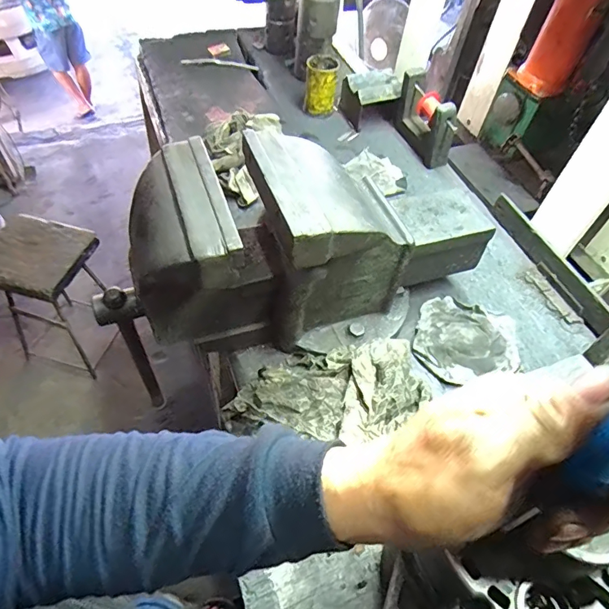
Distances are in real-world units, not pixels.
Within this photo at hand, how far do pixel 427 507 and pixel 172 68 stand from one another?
4.113 ft

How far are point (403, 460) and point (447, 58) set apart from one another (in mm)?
2791

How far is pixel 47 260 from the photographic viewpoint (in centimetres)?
119.6

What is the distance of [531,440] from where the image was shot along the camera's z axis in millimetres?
177

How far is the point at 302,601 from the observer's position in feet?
1.55

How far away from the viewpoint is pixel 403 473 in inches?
7.76

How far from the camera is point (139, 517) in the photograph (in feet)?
0.81

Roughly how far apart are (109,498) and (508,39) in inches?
60.72

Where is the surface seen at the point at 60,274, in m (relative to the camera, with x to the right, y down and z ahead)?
(-0.631, -0.077, 1.156)

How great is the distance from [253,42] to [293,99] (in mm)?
254

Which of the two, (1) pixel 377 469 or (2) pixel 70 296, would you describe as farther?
(2) pixel 70 296

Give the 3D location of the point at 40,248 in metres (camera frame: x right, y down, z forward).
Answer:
(-0.716, -0.152, 1.211)

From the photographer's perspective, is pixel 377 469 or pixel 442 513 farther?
pixel 377 469

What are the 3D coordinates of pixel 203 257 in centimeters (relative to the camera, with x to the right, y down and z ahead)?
(-9.9, -4.6, 43.8)

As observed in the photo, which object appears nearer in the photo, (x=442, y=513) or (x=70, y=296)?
(x=442, y=513)

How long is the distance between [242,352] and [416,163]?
615 mm

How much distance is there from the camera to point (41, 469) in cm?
26.9

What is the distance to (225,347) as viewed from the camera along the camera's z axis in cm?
65.7

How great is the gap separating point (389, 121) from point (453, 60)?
5.613 ft

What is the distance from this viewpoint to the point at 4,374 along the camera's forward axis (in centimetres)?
150.3

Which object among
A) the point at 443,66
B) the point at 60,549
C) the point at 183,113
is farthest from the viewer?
the point at 443,66

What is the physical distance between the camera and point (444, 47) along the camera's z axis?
2.49 meters

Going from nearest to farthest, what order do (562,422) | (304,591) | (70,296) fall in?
(562,422), (304,591), (70,296)
